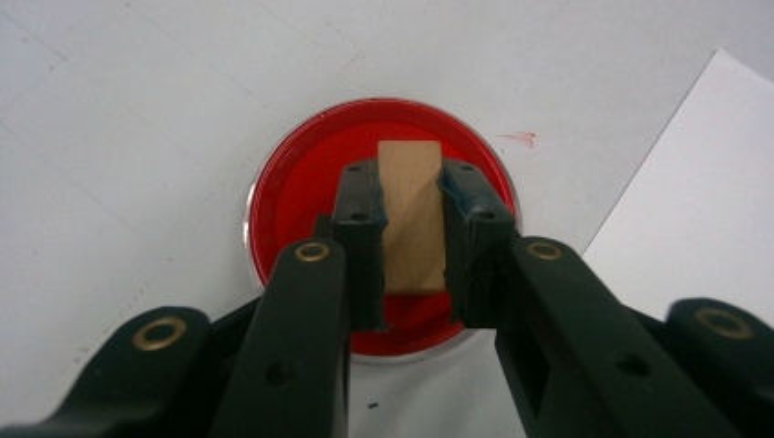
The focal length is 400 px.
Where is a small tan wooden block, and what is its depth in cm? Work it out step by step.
Pixel: (409, 159)
Edge pixels: (409, 142), (414, 293)
Apparent span = √((414 − 409)² + (293 − 142)²) = 151 px
Actual span ≈ 3.4 cm
Depth = focal length × actual span ÷ apparent span = 400 × 3.4 ÷ 151 = 9.0 cm
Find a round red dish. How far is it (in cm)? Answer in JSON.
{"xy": [334, 141], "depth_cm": 12.0}
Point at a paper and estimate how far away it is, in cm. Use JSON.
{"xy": [681, 245], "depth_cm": 12.7}
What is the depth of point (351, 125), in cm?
12.1
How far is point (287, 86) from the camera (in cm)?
13.9
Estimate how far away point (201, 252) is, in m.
0.123
